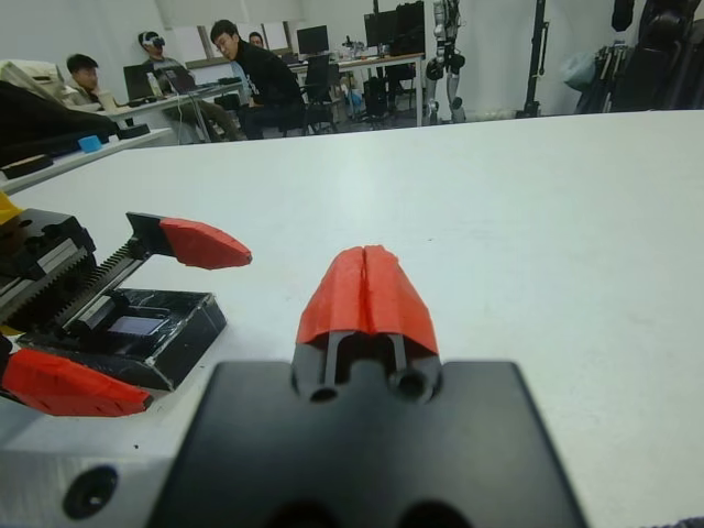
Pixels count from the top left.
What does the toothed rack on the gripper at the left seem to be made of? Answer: It seems to be made of dark metal.
What's the depth to the spot at 154,331, in millimeters? Answer: 180
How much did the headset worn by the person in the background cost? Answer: Can't tell from the photo.
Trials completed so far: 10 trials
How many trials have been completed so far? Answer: 10 trials
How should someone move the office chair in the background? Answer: Hold it by the backrest and roll or lift it slowly, keeping clear of the people and desks nearby.
